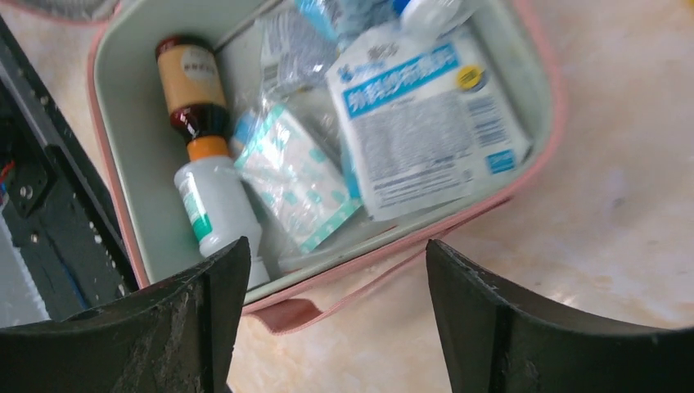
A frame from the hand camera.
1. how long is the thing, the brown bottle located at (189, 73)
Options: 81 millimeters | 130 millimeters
81 millimeters
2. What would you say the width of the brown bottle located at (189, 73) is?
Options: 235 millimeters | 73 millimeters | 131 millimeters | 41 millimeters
41 millimeters
